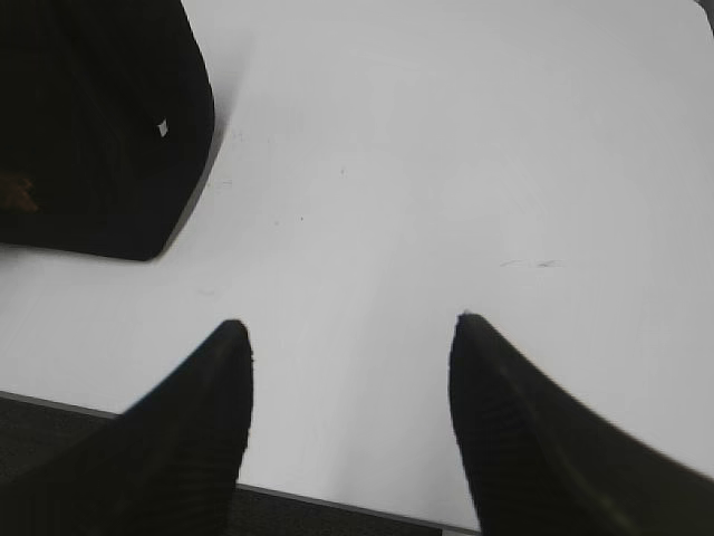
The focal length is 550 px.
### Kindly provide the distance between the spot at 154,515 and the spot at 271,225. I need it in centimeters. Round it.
Looks like 37 centimeters.

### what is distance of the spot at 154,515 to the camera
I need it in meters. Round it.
Around 0.06 meters.

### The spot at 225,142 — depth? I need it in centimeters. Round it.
The spot at 225,142 sits about 48 centimeters away.

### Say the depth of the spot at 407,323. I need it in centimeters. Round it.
Close to 37 centimeters.

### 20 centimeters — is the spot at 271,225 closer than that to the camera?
No.

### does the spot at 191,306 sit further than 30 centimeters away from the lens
Yes.

